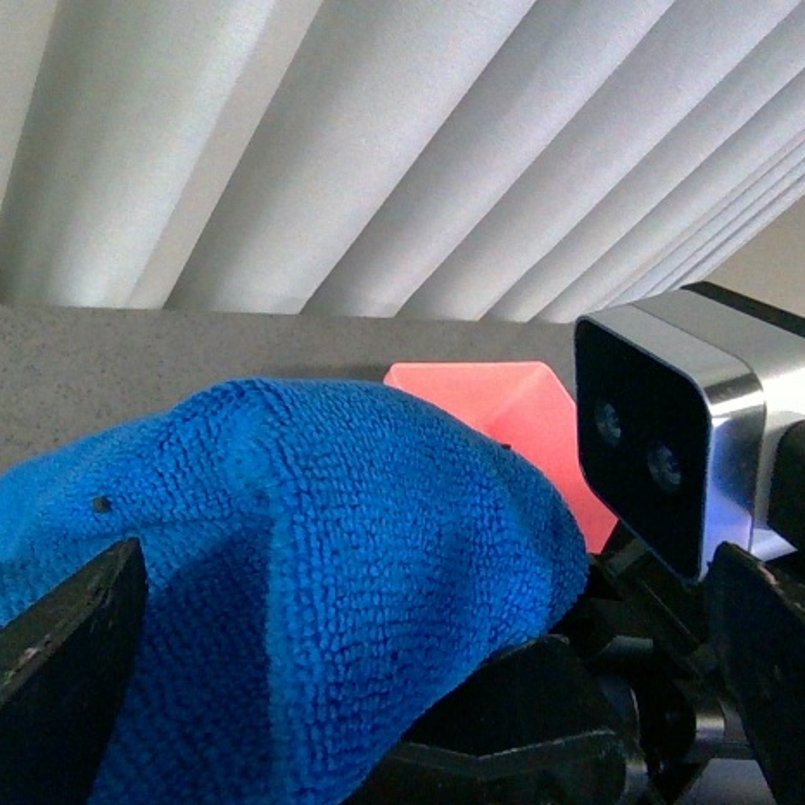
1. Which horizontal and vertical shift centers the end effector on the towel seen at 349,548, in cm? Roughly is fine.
Jog 1 cm left and 0 cm up.
